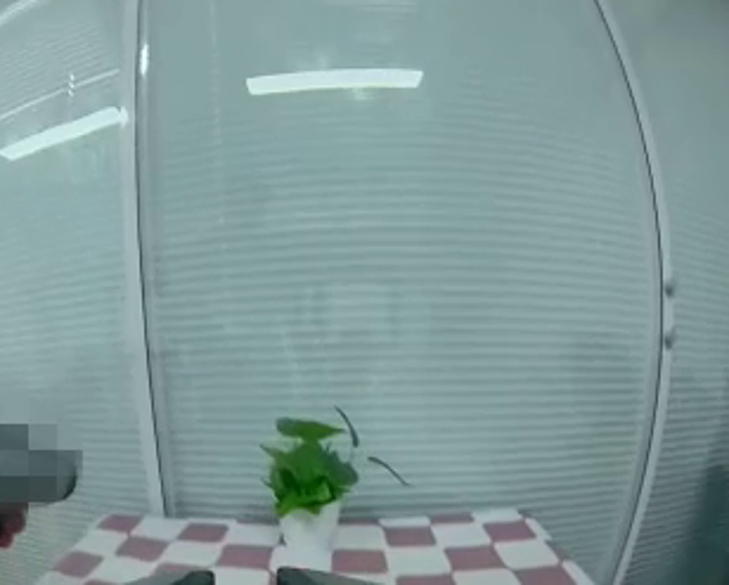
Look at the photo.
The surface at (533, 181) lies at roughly 73.2 cm from the camera.
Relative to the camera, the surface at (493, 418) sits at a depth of 68.1 cm.
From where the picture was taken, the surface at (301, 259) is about 65.7 cm away.
